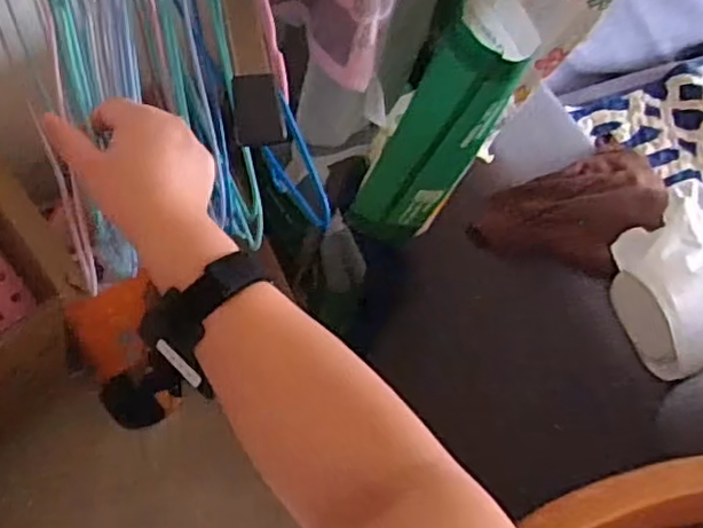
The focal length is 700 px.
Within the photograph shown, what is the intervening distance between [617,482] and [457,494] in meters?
0.519

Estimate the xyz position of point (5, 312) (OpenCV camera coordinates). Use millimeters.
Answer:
(-558, 80, 1046)

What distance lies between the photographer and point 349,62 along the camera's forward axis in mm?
571

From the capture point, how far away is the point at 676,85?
61.61 inches

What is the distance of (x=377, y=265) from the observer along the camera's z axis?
1160 millimetres

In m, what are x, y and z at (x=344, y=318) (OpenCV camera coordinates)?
(-0.026, 0.085, 1.219)

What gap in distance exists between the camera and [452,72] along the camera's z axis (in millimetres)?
638

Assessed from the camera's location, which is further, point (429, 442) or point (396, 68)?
point (396, 68)

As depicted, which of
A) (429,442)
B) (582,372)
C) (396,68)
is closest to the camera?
(429,442)

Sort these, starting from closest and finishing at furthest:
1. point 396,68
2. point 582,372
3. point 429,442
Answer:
point 429,442
point 396,68
point 582,372

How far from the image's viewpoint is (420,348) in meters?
1.126

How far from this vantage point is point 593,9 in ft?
2.240

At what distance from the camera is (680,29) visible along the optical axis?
5.293 feet

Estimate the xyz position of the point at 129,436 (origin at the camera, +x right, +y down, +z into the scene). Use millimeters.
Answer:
(-455, 347, 1400)

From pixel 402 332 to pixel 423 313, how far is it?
0.174 feet

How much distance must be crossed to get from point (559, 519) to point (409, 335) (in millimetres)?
341

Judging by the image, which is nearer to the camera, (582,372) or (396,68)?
(396,68)

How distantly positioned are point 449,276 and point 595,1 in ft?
1.570

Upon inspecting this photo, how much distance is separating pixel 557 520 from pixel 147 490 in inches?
32.80

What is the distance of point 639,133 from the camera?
1491mm

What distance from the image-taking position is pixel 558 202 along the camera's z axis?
93.5 cm

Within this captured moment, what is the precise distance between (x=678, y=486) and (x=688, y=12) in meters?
1.145
